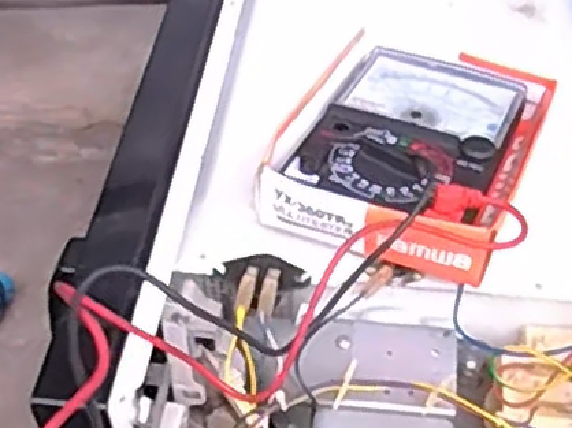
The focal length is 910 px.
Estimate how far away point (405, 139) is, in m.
0.48
